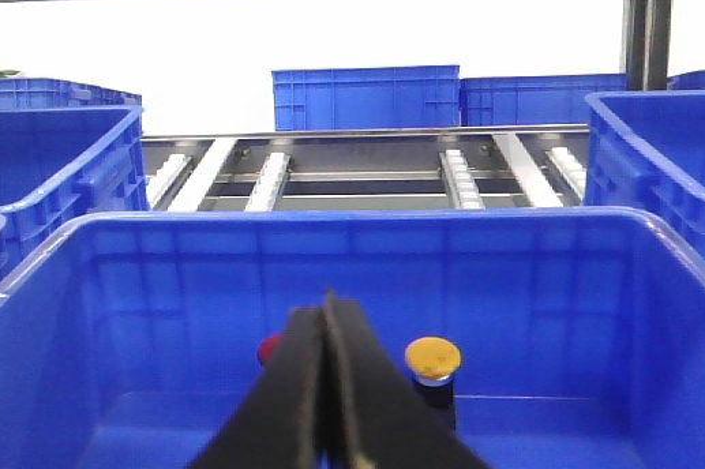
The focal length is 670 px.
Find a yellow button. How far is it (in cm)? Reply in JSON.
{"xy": [432, 356], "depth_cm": 47.0}
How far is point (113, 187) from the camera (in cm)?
71.2
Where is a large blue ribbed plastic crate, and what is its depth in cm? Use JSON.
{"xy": [102, 363], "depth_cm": 53.4}
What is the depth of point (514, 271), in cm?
49.8
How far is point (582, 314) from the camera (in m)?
0.51
